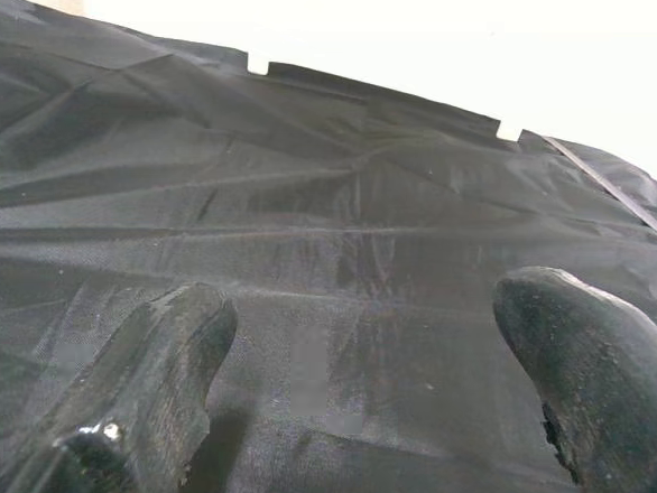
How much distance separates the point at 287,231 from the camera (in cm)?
22.3

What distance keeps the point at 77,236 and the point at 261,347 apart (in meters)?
0.091

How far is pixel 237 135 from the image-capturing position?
316mm

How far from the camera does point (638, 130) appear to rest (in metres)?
0.530

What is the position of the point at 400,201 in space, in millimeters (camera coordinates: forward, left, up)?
(285, -45, 28)

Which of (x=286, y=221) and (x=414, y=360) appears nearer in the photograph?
(x=414, y=360)

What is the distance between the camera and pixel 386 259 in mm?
223

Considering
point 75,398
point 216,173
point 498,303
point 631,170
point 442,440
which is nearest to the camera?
point 75,398

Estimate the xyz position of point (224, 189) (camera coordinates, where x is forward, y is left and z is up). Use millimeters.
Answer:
(245, 56, 31)

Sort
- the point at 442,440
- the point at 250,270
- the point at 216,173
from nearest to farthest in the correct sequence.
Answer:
the point at 442,440 < the point at 250,270 < the point at 216,173

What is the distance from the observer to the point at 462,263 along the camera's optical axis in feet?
0.769

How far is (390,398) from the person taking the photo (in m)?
0.156

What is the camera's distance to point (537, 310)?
0.087 m

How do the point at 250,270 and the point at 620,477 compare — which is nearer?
the point at 620,477

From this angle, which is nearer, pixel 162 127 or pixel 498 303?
pixel 498 303

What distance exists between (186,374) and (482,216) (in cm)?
25.2

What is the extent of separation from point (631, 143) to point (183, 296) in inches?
23.99

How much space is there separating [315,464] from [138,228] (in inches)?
5.00

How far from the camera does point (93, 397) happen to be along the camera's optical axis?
0.198ft

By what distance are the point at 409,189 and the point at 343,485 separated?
210mm

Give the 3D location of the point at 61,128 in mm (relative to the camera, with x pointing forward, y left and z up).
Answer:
(259, 153, 68)

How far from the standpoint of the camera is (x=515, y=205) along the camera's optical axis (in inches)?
12.62

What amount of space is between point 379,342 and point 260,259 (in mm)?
63
